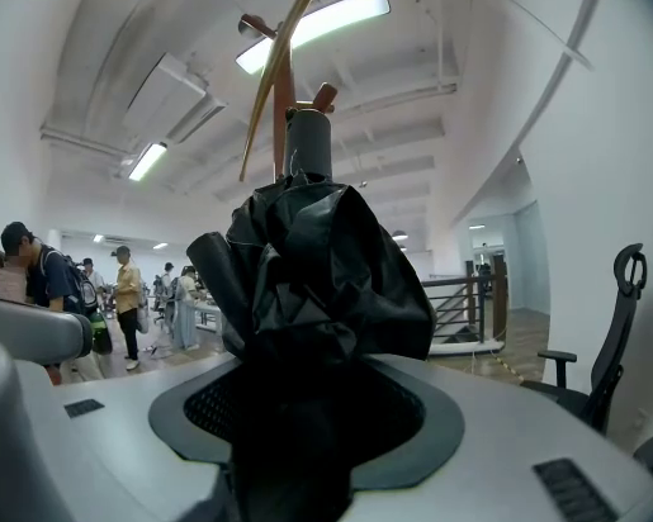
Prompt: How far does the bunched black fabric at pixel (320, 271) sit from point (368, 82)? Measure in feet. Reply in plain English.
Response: It comes to 9.2 feet.

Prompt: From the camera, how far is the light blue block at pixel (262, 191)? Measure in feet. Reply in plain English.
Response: The camera can't see the light blue block from here.

